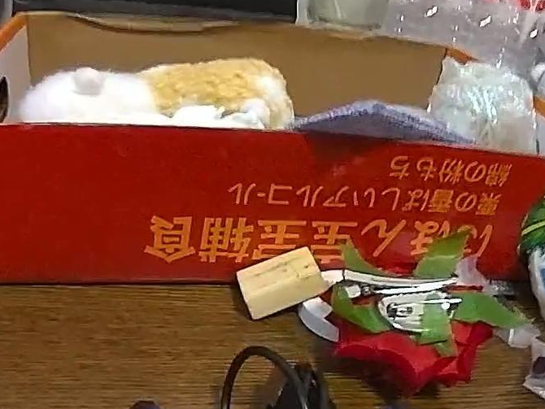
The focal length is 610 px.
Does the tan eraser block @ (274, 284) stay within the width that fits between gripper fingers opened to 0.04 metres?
yes
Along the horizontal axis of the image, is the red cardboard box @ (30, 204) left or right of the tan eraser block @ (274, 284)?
left
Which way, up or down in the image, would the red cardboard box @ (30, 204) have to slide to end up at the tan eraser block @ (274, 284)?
down
